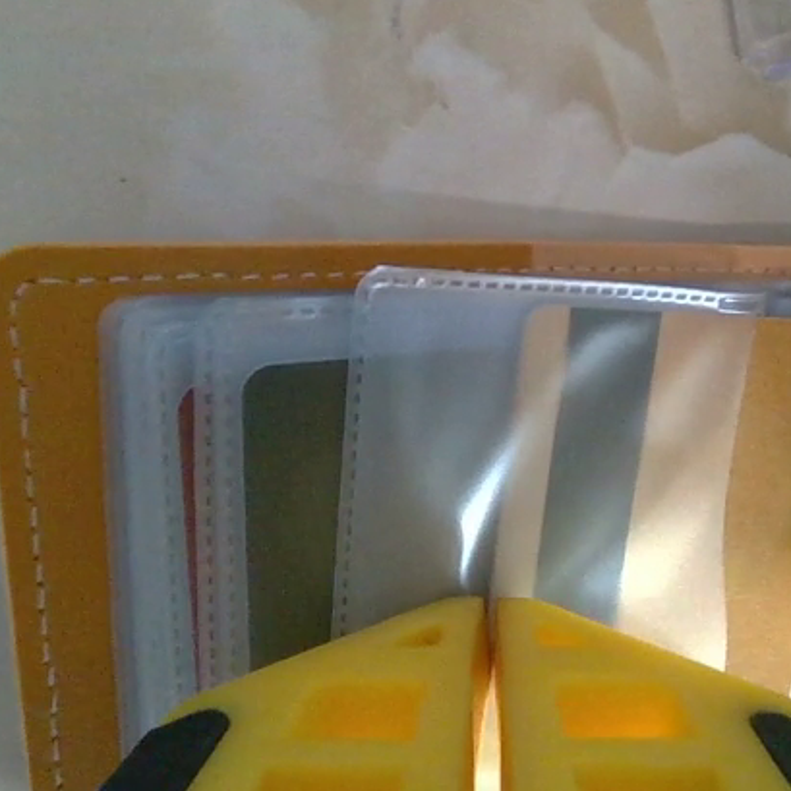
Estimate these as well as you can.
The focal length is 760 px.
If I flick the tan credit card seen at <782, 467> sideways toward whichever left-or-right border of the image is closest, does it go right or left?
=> Right
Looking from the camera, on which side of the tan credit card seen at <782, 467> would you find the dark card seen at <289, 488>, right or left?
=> Left
